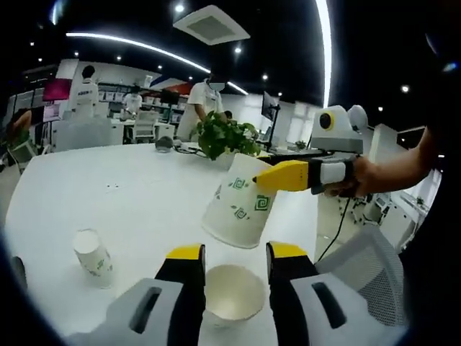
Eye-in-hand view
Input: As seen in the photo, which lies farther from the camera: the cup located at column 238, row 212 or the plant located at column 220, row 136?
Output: the plant
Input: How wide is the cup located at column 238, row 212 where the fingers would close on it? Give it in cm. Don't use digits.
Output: five centimetres
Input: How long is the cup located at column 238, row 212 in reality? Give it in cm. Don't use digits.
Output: eight centimetres
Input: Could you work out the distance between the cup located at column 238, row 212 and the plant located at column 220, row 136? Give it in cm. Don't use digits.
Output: sixty-two centimetres
